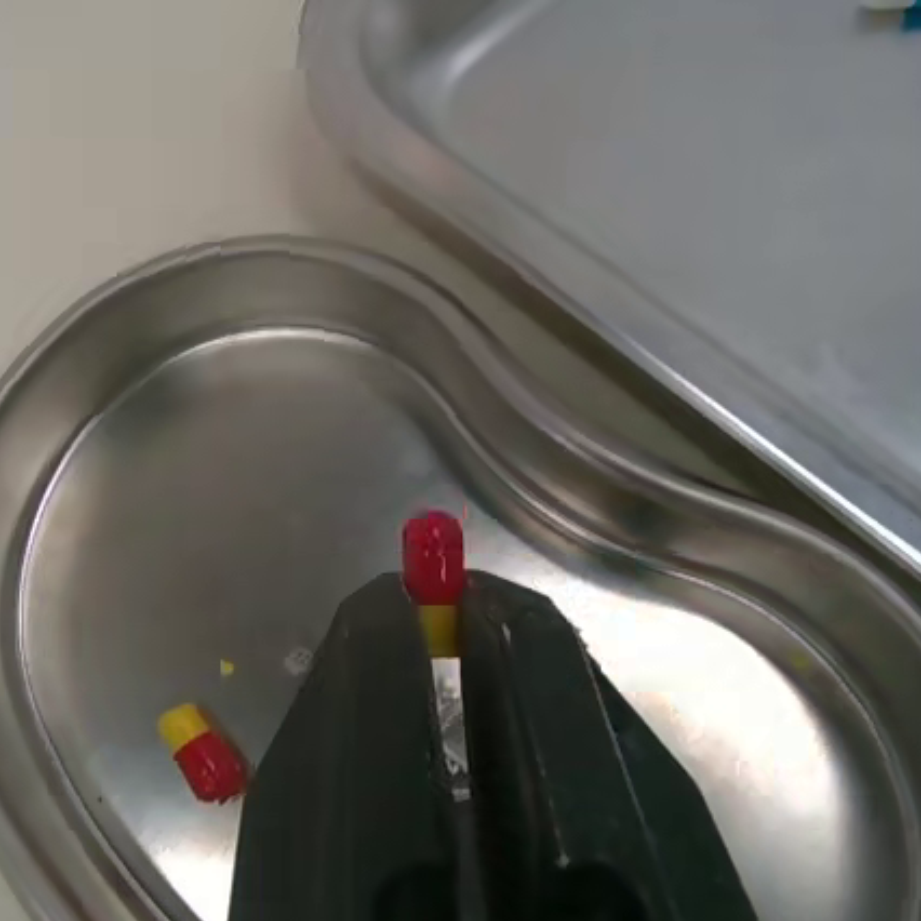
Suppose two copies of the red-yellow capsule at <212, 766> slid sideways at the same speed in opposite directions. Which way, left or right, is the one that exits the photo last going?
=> right
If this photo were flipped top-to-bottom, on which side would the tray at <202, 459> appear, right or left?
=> left
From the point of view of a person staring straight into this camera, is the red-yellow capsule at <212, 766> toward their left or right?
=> right
